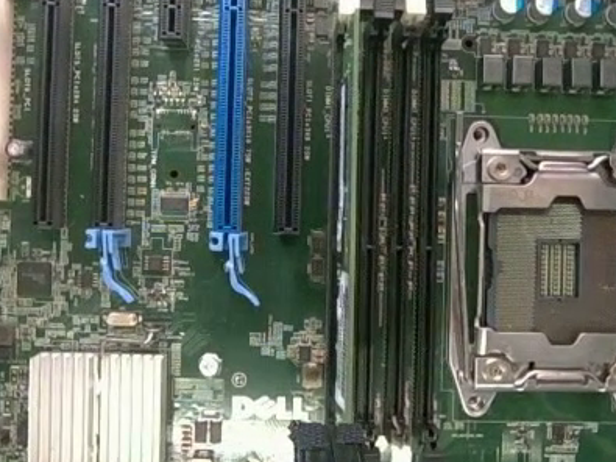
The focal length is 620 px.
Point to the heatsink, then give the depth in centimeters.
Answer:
(99,412), 20.4 centimeters

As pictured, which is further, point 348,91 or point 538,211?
point 538,211

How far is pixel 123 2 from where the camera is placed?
20.4 centimetres

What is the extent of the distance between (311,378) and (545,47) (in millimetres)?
143

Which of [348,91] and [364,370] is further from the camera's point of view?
[364,370]

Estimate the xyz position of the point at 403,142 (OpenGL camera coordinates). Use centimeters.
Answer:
(3.3, 3.1, -21.4)

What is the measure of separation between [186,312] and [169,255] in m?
0.021

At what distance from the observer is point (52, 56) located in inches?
8.06

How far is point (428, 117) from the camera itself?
214 millimetres

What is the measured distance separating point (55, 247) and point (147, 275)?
3.3 centimetres

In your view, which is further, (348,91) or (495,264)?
(495,264)

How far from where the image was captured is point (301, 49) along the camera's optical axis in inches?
8.34

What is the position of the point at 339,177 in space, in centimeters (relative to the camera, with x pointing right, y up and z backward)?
(1.1, 1.9, -21.4)

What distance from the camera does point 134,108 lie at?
0.696 ft

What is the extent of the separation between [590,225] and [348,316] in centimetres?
9.5

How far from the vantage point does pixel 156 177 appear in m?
0.213

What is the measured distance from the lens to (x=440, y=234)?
0.708 feet

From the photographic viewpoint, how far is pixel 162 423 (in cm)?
20.7
